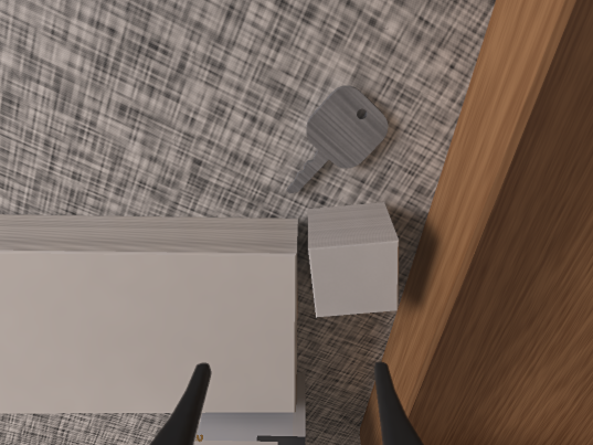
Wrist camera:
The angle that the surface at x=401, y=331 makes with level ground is 90°.
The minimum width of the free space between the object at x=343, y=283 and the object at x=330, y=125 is 10 mm.
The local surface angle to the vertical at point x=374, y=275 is 90°.
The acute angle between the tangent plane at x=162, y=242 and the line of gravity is 0°.
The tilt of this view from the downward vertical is 28°.
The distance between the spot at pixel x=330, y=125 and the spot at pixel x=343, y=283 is 62 mm.
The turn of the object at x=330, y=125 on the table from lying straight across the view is 49°.
